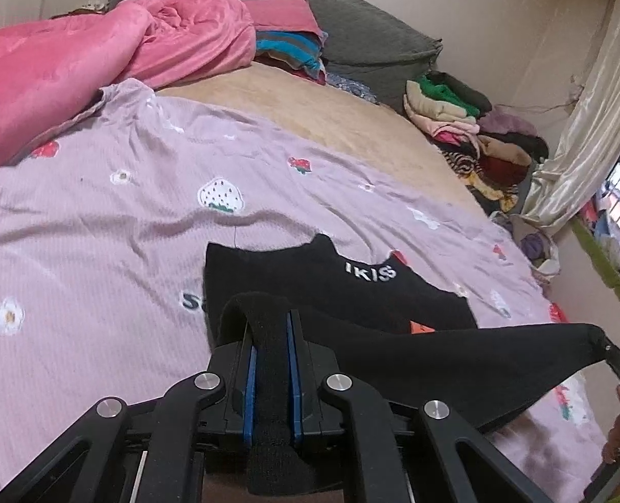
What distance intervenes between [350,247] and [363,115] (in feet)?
3.491

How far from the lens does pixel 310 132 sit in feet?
2.697

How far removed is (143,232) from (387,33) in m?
2.084

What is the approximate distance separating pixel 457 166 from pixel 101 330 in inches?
71.94

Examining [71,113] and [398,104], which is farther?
[398,104]

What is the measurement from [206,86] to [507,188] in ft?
6.230

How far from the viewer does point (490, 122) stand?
5.304ft

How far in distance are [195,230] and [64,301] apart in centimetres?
16.3

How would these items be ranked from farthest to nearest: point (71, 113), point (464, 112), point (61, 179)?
point (464, 112)
point (71, 113)
point (61, 179)

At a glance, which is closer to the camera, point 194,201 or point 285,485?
point 285,485

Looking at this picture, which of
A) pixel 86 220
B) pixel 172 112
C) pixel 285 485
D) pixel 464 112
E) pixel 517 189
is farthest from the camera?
pixel 517 189

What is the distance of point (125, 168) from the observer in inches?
14.84

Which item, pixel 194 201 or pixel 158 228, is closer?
pixel 158 228

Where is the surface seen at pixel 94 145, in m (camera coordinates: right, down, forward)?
(-0.328, -0.166, 0.382)

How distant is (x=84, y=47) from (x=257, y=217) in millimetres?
469

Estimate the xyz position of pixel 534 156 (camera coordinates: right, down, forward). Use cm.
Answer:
(162.3, -64.8, 174.4)

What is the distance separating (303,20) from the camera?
1349mm

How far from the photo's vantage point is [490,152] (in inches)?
63.91

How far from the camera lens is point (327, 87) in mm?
1495

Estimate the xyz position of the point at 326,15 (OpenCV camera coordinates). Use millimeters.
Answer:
(154, -1449, 1544)

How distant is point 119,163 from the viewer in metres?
0.378

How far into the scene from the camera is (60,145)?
34.7cm

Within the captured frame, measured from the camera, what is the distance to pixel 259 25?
1.271 meters
